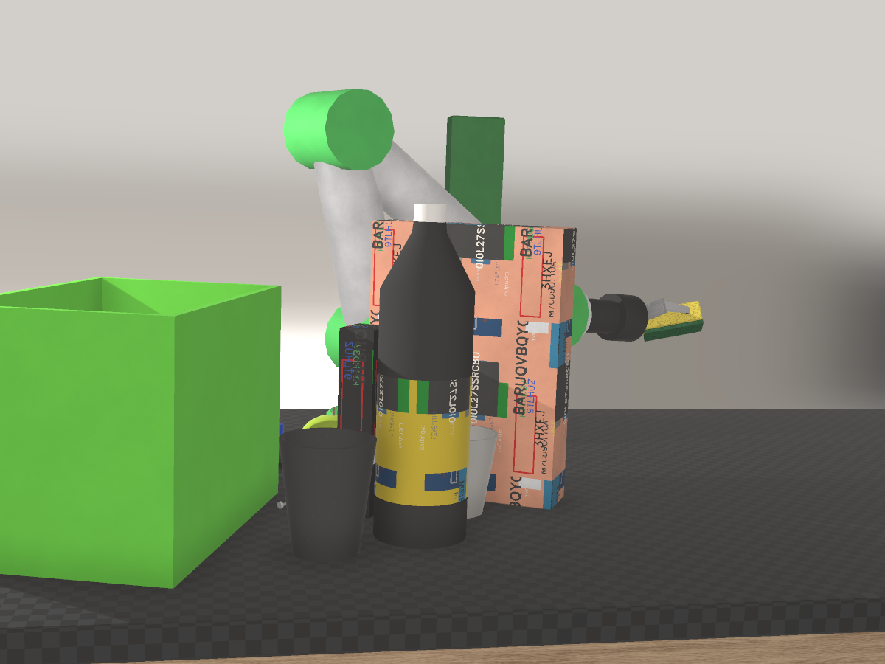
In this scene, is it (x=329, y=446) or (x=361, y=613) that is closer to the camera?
(x=361, y=613)

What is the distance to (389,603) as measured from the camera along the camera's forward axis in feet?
2.975

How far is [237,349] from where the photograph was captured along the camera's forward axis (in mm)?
1056

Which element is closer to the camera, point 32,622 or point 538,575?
point 32,622

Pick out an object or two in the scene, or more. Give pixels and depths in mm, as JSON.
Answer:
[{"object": "sponge", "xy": [675, 323], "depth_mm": 1768}]

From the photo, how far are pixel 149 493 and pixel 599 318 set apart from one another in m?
0.889

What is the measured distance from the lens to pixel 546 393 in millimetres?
1174

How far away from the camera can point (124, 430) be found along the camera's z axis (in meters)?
0.912

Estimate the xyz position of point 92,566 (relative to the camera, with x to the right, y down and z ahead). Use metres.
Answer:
(-0.283, 0.190, 0.930)

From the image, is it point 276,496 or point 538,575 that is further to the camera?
point 276,496

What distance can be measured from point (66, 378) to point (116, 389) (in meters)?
0.042

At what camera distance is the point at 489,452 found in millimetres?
1141

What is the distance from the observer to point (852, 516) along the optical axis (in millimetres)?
1203

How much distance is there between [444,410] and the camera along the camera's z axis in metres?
1.033

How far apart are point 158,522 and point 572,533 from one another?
40.2 centimetres

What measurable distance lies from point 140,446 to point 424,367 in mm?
257

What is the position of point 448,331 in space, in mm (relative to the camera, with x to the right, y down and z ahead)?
(6, 0, 1025)

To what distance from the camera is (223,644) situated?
33.88 inches
